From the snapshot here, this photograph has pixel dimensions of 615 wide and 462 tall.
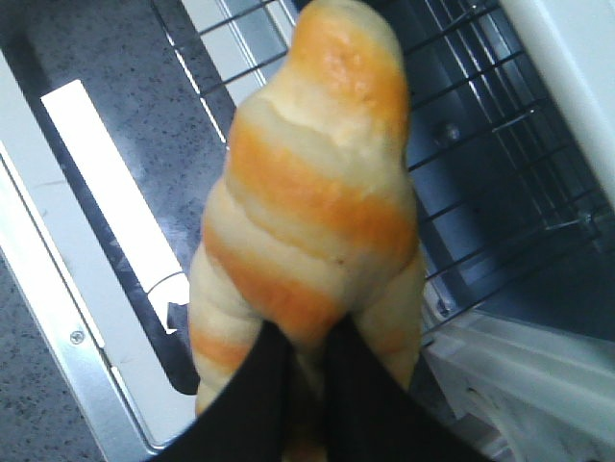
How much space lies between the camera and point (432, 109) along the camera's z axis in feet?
0.884

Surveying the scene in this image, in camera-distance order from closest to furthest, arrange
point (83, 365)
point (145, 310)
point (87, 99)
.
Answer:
point (83, 365) → point (145, 310) → point (87, 99)

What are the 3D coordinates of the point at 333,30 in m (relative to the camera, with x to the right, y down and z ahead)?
(0.005, -0.043, 0.107)

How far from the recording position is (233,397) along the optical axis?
0.078 meters

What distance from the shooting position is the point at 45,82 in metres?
0.259

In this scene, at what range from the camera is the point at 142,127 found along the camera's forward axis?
264 mm

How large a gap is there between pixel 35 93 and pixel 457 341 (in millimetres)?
253

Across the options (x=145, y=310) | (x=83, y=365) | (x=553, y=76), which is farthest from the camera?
(x=145, y=310)

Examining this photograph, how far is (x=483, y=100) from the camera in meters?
0.272

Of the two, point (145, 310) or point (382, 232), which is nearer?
point (382, 232)

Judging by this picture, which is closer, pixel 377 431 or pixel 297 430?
pixel 377 431

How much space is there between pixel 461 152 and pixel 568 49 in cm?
19.1

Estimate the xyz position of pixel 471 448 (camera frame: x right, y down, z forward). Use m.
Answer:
(0.021, 0.030, 0.063)

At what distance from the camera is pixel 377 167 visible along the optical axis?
0.107 meters

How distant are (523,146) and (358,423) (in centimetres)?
24.4

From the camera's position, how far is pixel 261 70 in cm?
23.7

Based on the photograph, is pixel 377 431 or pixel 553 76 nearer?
pixel 377 431

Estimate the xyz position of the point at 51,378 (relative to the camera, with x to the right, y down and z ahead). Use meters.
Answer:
(-0.134, 0.081, 0.245)

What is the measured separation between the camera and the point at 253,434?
67 mm

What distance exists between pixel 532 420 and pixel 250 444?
137 millimetres

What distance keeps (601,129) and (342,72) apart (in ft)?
0.172

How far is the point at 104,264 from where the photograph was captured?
22.4cm

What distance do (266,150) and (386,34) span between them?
41 mm
